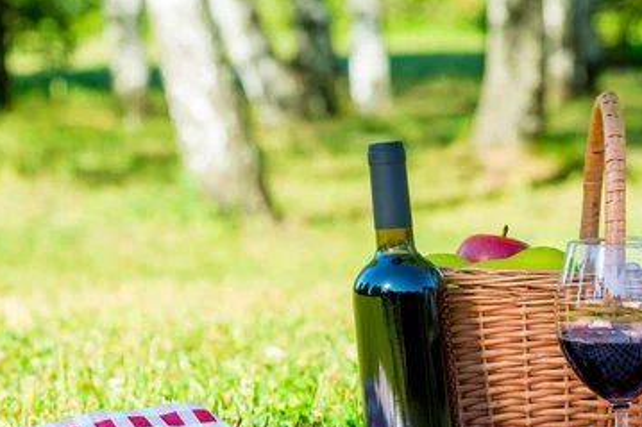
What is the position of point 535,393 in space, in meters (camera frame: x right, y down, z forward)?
(0.47, 0.39, 3.24)

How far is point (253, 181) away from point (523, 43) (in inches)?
140

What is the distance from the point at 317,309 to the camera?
6902 millimetres

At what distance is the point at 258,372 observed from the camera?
525cm

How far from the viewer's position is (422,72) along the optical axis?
1198 inches

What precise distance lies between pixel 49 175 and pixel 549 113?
294 inches

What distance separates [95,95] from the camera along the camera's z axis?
21.6 m

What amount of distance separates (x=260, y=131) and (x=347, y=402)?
11.7 meters

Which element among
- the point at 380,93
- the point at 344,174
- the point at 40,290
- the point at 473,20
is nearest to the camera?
the point at 40,290

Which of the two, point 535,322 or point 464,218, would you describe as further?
point 464,218

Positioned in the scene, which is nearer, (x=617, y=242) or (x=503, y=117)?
(x=617, y=242)

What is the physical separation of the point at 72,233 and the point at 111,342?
444 centimetres

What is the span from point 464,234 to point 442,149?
3931 mm

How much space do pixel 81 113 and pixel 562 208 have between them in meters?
8.33

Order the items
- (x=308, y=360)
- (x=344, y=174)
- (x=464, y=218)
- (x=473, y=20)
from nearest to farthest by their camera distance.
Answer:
(x=308, y=360), (x=464, y=218), (x=344, y=174), (x=473, y=20)

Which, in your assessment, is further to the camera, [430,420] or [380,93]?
[380,93]

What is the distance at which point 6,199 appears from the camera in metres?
11.8

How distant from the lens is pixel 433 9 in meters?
44.1

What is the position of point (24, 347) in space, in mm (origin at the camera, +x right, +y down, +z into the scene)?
(-1159, 523, 5798)

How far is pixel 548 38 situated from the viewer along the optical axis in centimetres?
1940

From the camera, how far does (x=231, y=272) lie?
878cm

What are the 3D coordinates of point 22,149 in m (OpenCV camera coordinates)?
(-2.97, -0.64, 14.72)

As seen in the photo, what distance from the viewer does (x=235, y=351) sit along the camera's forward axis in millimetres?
5741
